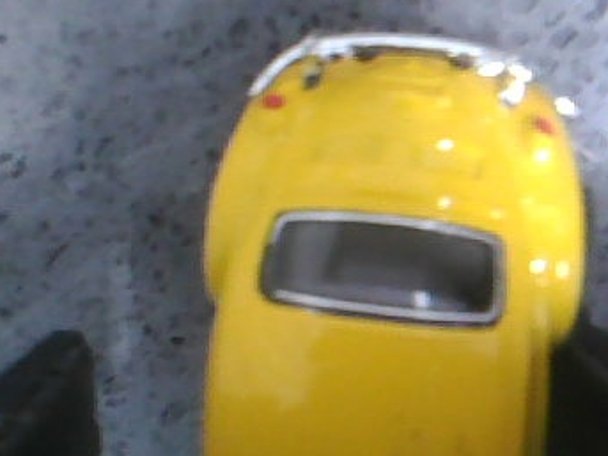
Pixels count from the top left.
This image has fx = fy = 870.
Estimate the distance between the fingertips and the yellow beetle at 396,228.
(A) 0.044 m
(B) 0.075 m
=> A
